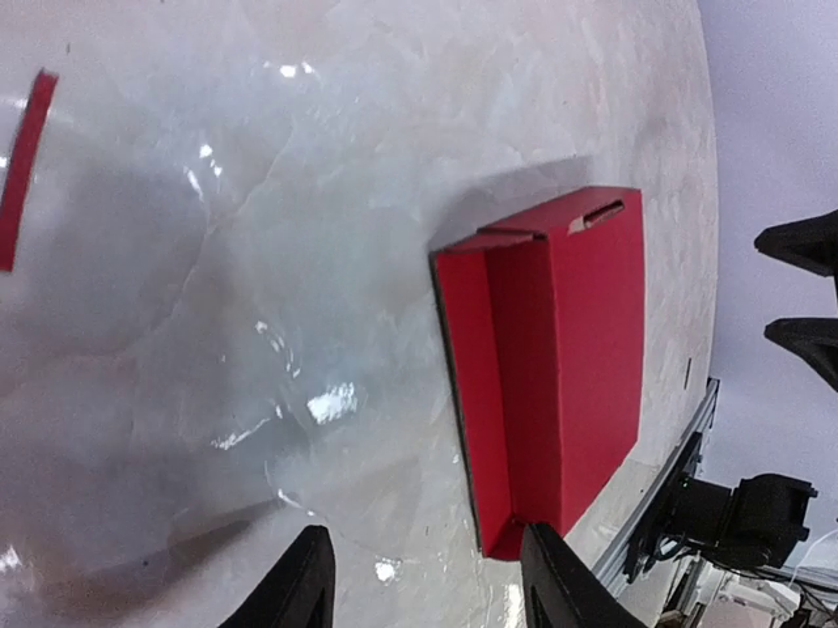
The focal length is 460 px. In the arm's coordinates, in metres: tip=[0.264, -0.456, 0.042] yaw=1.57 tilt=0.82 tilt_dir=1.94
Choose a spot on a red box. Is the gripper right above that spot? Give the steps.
Red box: pixel (542, 293)
Spot straight below the gripper: (339, 489)
Offset right in the image ≈ 0.058 m
Offset up in the image ≈ 0.048 m
Image right, in the arm's axes = (cos(yaw), sin(yaw)) = (cos(1.57), sin(1.57)) = (0.001, 1.000)
Image up, in the arm's axes = (-sin(yaw), cos(yaw)) = (-1.000, 0.001)
Move = offset right × image right + offset up × image up = 0.058 × (0.001, 1.000) + 0.048 × (-1.000, 0.001) = (-0.048, 0.058) m
New position = tip + move = (0.264, -0.456) + (-0.048, 0.058) = (0.216, -0.398) m
Distance to move = √((-0.048)² + 0.058²) = 0.075 m
Lined up (within 0.02 m)? 0.075 ≥ 0.02, so no
